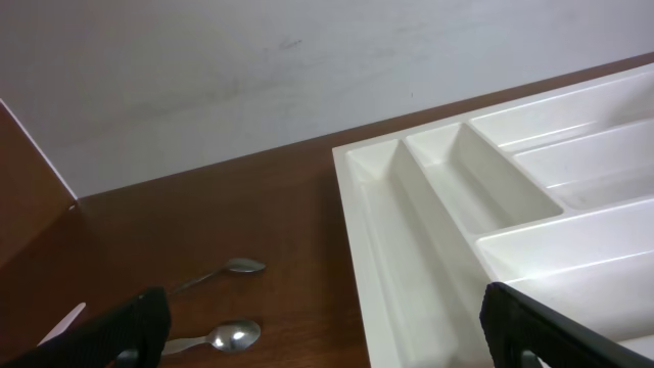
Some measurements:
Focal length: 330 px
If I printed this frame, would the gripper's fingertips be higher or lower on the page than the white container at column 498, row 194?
lower
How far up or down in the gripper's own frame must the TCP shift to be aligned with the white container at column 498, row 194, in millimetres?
down: 94 millimetres
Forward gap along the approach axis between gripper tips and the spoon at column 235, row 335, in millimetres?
approximately 125 millimetres
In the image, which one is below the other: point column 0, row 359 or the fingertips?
point column 0, row 359
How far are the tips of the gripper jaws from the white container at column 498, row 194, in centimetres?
approximately 31.9 centimetres
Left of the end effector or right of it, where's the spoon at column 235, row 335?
left
